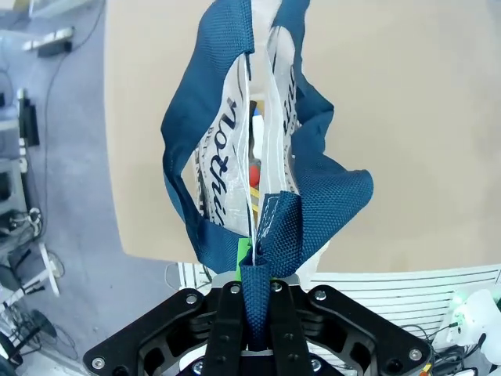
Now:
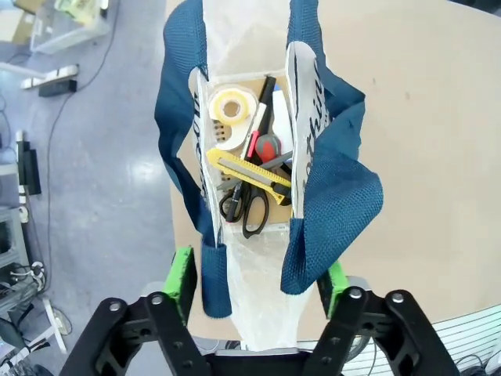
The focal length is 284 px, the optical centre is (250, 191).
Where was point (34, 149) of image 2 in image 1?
[34, 105]
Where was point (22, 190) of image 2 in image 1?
[22, 143]
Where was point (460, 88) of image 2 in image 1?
[362, 42]
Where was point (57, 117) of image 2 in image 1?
[54, 75]
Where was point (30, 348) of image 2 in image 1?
[24, 289]
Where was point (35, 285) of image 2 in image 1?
[32, 230]
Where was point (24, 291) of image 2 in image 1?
[21, 235]
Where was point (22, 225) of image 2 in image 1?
[21, 174]
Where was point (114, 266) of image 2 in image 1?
[102, 210]
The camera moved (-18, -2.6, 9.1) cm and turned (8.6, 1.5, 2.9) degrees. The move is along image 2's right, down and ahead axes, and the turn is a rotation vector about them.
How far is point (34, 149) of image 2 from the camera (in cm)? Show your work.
In image 1: (34, 105)
Lens distortion: too large to triangulate
Depth by eye ~ 142.4 cm
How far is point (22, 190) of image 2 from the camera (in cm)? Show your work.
In image 1: (22, 143)
Lens distortion: too large to triangulate
Depth by eye ~ 145.2 cm
